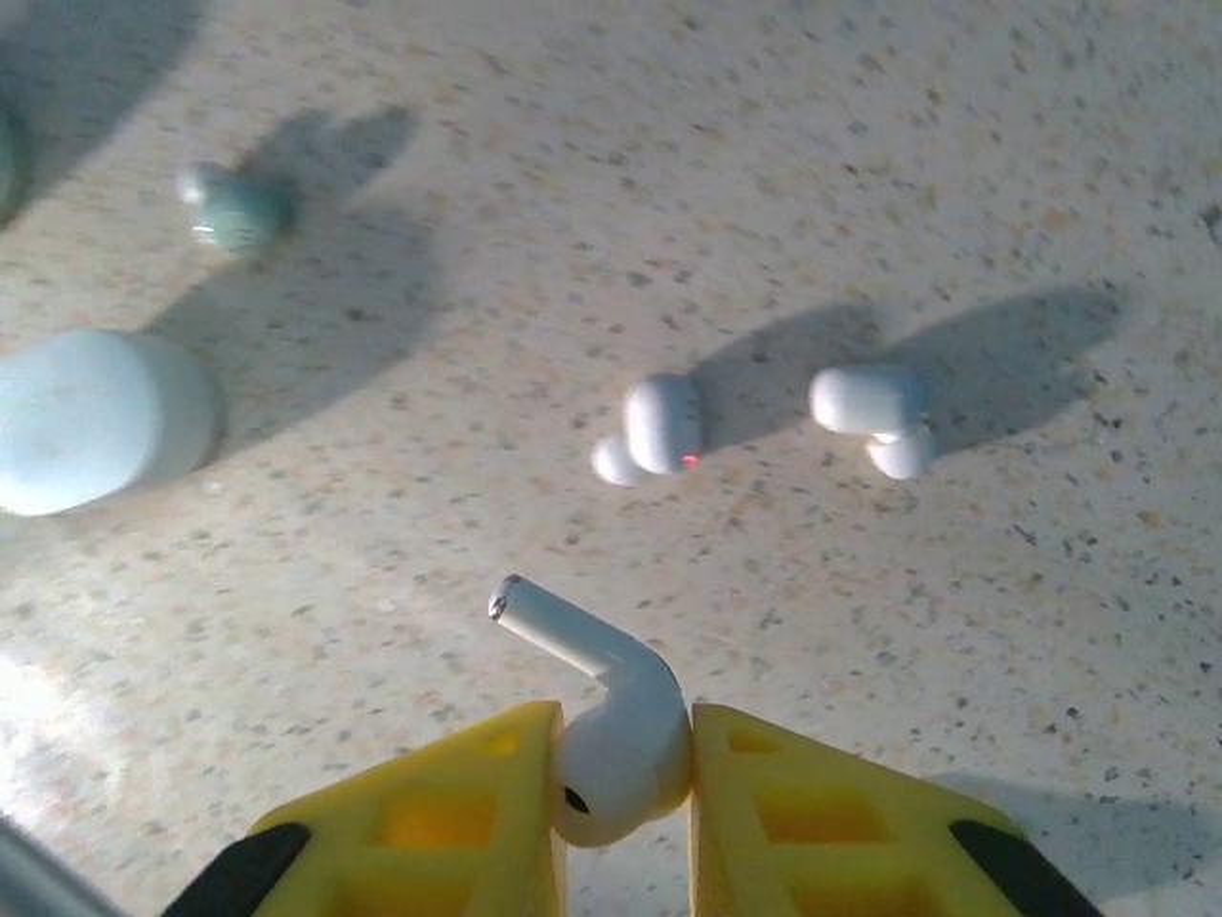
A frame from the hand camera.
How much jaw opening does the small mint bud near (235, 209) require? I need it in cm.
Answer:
1.8 cm
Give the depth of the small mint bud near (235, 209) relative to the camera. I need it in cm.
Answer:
17.4 cm
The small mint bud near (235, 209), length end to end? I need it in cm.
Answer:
2.6 cm
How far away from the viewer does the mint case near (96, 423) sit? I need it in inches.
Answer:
6.7 in
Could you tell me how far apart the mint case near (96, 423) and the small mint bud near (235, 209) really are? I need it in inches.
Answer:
2.3 in
